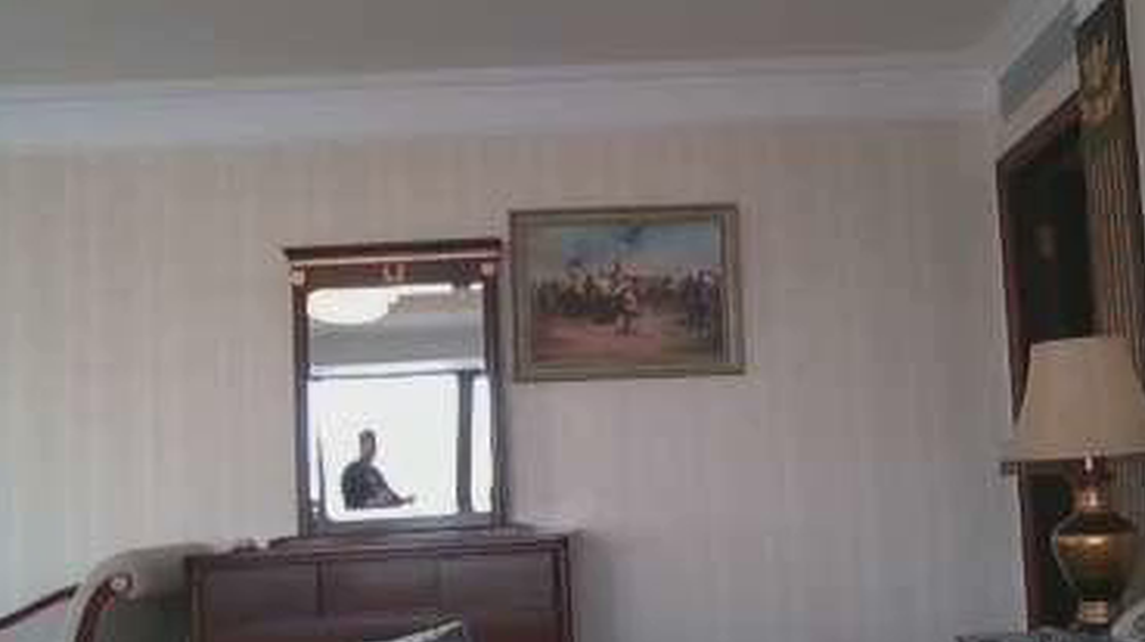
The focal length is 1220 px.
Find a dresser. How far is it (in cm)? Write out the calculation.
Position in the image: (280, 609)
Edge pixels: (192, 627), (570, 616)
Apparent size = √((570 - 192)² + (627 - 616)²) = 378 px
Actual size ≈ 113.0 cm
Distance from the camera = focal length · actual size / apparent size = 1220 · 113.0 / 378 = 364.7 cm
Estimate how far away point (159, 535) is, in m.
4.083
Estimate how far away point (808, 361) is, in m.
4.262
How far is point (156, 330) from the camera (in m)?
4.145
